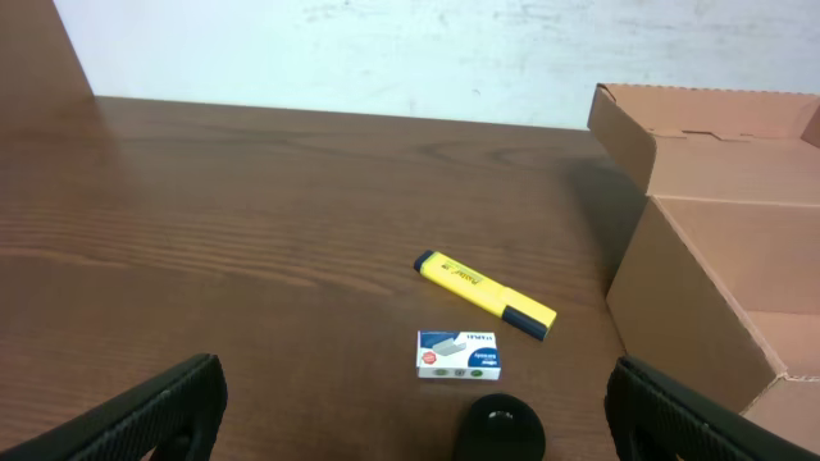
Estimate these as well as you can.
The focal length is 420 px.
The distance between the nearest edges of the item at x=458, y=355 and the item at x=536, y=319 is 2.6cm.
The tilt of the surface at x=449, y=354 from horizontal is 1°.
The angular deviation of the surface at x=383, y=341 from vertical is 90°.
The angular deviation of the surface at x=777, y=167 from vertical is 87°.
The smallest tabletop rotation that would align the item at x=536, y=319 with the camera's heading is 54°.
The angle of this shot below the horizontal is 38°.
